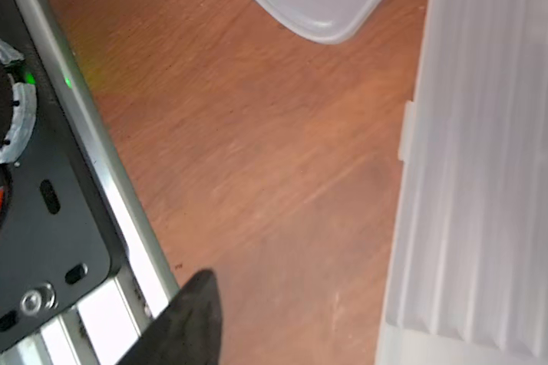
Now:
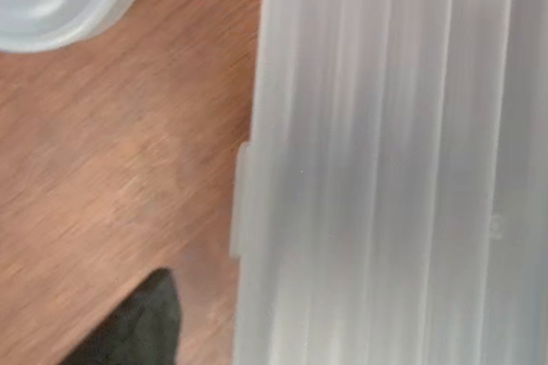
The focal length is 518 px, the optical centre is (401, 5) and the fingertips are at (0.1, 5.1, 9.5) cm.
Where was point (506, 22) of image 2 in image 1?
out of view
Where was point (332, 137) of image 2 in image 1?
[453, 105]
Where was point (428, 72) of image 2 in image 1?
[505, 74]
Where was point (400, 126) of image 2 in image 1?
[489, 101]
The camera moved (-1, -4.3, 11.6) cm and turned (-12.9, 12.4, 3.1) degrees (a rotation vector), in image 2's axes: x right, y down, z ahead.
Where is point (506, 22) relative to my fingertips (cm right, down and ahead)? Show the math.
In image 1: out of view, so can't triangulate
Estimated depth ≈ 11.2 cm
Right of the camera = (x - centre x) * depth / focal length = (506 - 401) * 11.2 / 518 = 2.3 cm
Down from the camera = (y - centre y) * depth / focal length = (22 - 5) * 11.2 / 518 = 0.4 cm
Offset = (right, down, depth) - fingertips = (2.3, 0.4, 11.2) - (0.1, 5.1, 9.5) = (2.2, -4.7, 1.7) cm
Between the fingers? no
